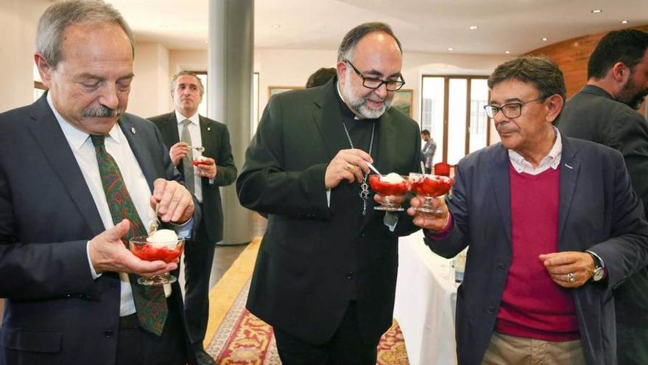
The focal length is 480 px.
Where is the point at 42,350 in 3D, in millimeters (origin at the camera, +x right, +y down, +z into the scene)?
(-779, 464, 1322)

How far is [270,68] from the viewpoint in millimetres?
14031

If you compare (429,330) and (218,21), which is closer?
(429,330)

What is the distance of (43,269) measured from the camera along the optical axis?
1271 mm

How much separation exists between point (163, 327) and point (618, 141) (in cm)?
218

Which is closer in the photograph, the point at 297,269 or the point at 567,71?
the point at 297,269

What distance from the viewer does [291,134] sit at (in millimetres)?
1966

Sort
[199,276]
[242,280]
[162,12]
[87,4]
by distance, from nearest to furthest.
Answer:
[87,4], [199,276], [242,280], [162,12]

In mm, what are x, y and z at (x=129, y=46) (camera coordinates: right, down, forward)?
(-602, -423, 1483)

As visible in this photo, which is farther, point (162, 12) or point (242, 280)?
point (162, 12)

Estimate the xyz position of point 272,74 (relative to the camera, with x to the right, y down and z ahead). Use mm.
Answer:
(-1521, -3171, 14008)

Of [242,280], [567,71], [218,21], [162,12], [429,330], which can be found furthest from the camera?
[567,71]

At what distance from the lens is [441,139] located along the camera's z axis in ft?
50.5

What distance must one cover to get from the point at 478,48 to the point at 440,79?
189 cm

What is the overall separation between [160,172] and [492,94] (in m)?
1.34

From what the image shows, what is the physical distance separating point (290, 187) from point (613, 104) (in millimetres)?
1713

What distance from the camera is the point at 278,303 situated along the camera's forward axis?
1.92m

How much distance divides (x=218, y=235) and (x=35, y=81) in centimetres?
821

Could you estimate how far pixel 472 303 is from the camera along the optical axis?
72.7 inches

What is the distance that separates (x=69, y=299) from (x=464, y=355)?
1.41 meters

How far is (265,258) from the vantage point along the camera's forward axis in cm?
202

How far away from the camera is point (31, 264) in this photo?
4.15 ft

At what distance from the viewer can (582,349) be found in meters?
1.78
